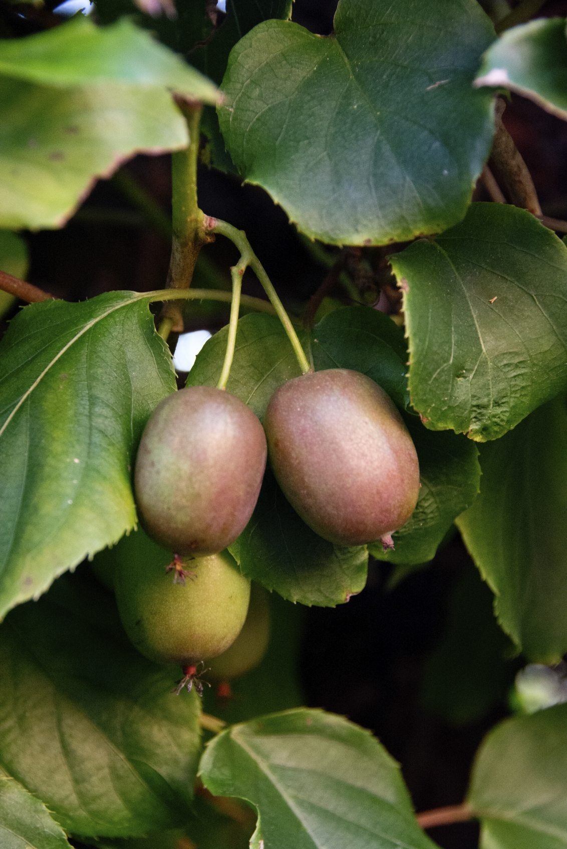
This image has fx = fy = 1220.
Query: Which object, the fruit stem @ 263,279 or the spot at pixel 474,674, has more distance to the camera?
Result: the spot at pixel 474,674
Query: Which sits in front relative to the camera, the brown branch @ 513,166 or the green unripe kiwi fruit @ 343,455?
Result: the green unripe kiwi fruit
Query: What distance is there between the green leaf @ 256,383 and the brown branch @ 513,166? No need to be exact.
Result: 0.06 m
